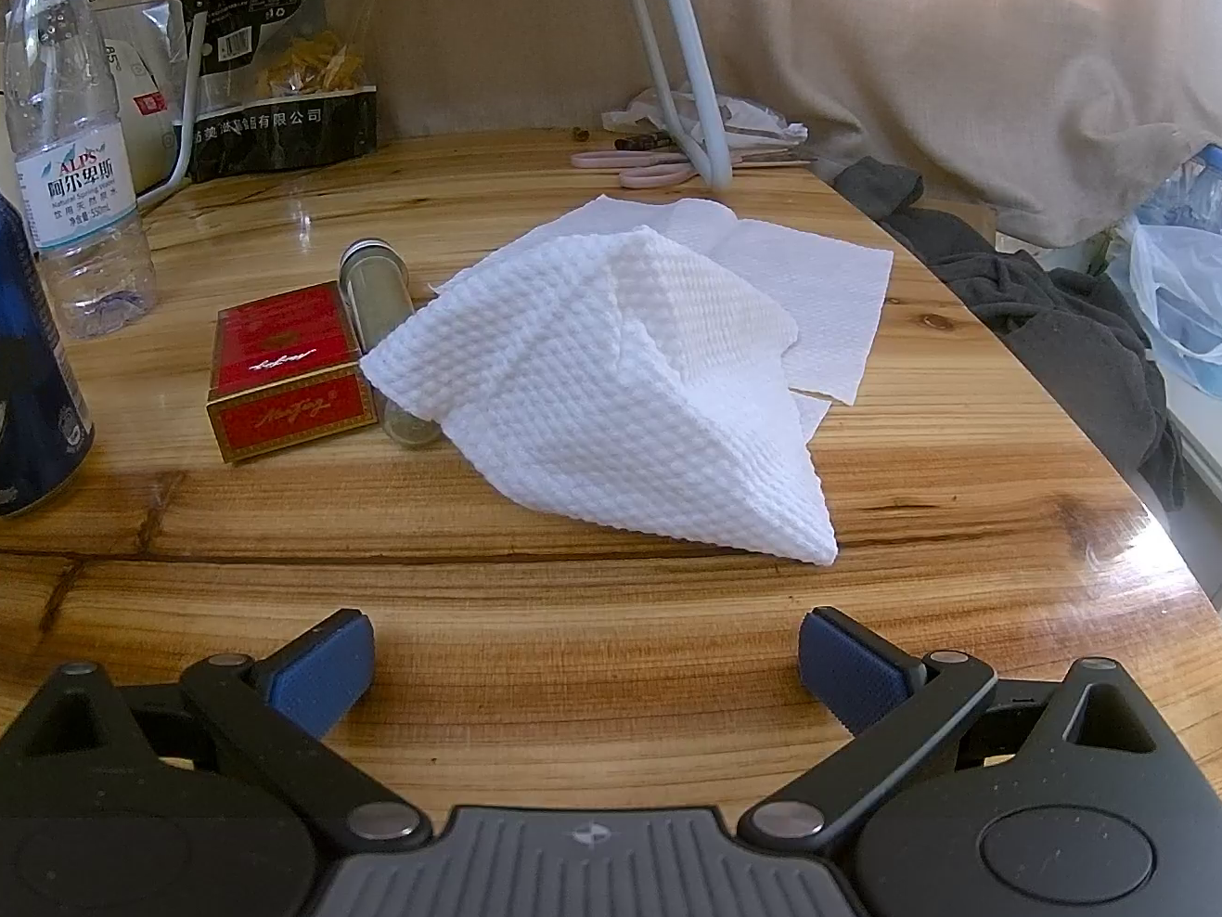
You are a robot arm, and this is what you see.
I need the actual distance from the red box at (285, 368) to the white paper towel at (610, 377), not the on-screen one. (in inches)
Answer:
4.6 inches
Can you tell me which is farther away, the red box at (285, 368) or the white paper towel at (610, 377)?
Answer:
the red box
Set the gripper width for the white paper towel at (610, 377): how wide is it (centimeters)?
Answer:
7.0 centimeters
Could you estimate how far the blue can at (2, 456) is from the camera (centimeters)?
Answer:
16.1 centimeters
